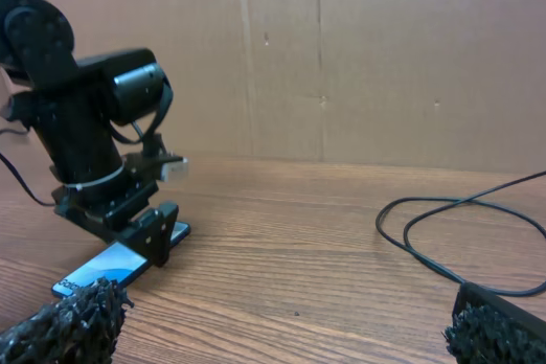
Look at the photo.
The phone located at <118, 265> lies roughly 370 millimeters from the fingertips.
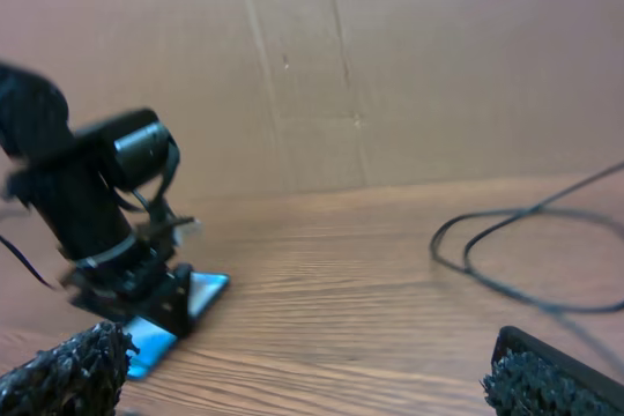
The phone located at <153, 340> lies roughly 341 millimeters from the fingertips.
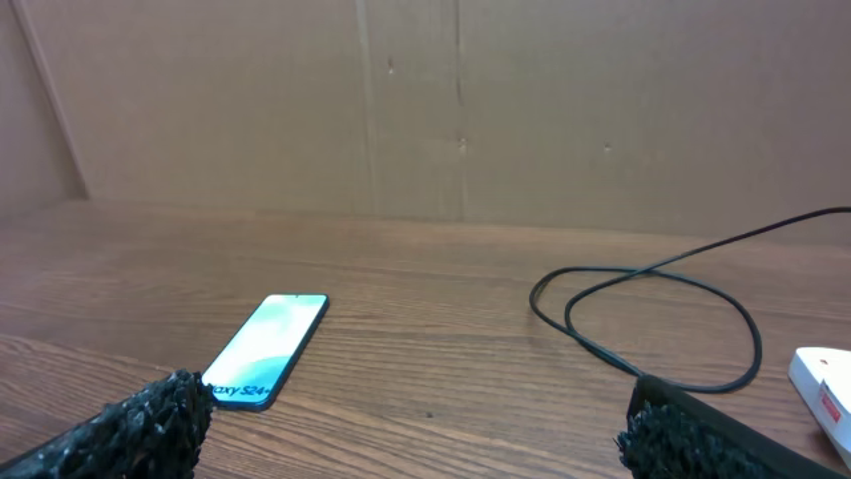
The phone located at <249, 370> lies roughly 329 millimeters from the fingertips.
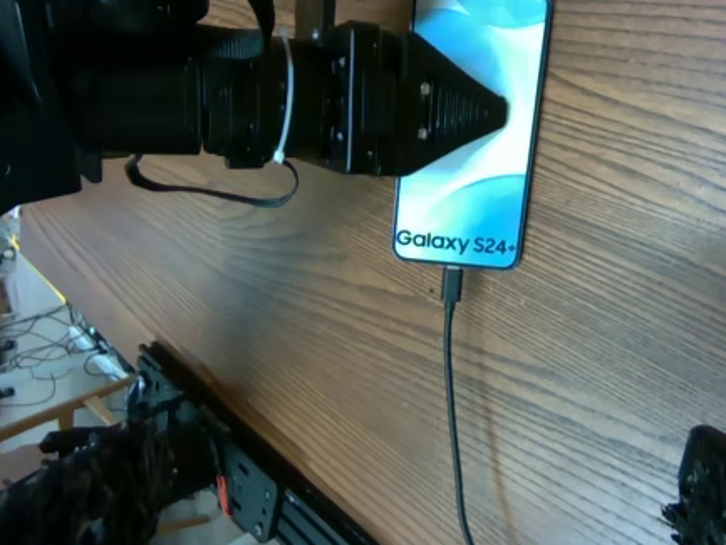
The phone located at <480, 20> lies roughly 278 millimeters from the fingertips.
